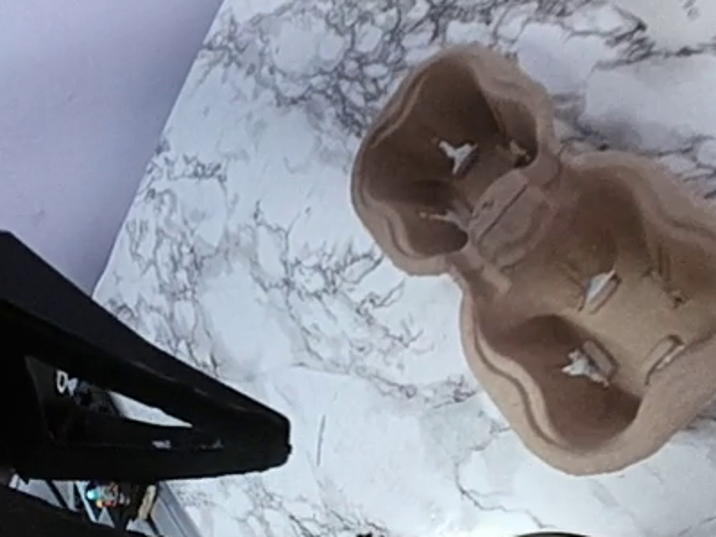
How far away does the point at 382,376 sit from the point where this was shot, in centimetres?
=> Around 32.5 centimetres.
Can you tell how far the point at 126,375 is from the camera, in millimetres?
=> 115 millimetres.
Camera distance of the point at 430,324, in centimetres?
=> Its depth is about 31.3 centimetres.
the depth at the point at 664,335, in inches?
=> Roughly 8.8 inches from the viewpoint.
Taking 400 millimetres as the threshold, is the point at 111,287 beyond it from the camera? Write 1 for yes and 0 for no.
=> 1
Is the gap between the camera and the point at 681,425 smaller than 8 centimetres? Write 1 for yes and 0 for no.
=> 0
